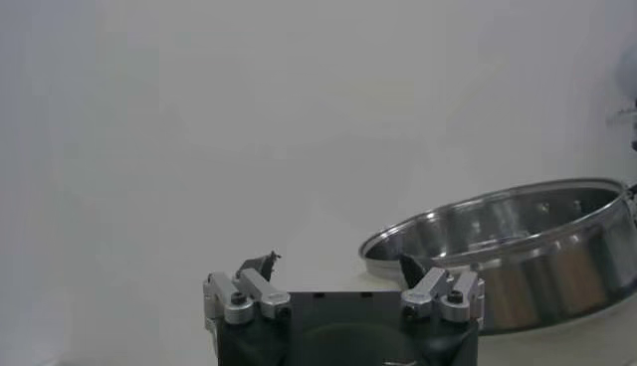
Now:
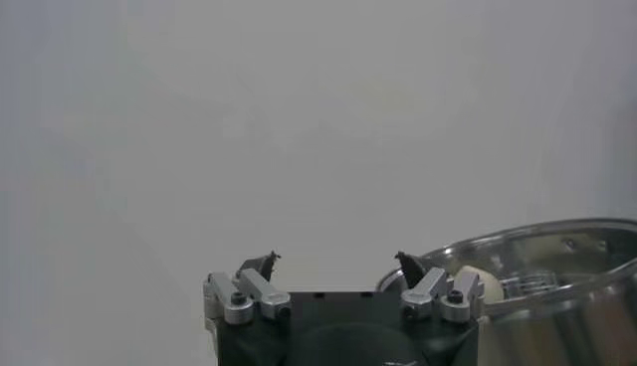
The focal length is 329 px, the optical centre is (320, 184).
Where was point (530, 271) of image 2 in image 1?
[507, 233]
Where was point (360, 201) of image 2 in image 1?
[346, 169]
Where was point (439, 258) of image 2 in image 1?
[422, 221]
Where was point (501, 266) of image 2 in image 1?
[480, 230]
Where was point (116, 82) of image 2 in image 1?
[94, 47]
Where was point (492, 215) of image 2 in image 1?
[475, 182]
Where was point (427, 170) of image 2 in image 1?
[412, 138]
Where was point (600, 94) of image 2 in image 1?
[584, 63]
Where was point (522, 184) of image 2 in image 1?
[505, 152]
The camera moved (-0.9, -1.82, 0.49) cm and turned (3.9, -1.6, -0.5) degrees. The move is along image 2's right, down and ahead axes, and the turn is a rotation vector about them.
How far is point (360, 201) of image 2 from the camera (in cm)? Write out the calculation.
Same point in image 1: (346, 169)
Lens distortion: small
Without the rotation = (346, 169) rotated by (-3.9, 1.6, 0.5) degrees = (355, 192)
Disparity in y = 192 − 201 = -9 px, too small to triangulate
Depth by eye ≈ 65.8 cm
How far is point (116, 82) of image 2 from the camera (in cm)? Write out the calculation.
Same point in image 1: (94, 47)
Lens distortion: small
Without the rotation = (94, 47) rotated by (-3.9, 1.6, 0.5) degrees = (114, 73)
Disparity in y = 73 − 82 = -9 px, too small to triangulate
Depth by eye ≈ 61.3 cm
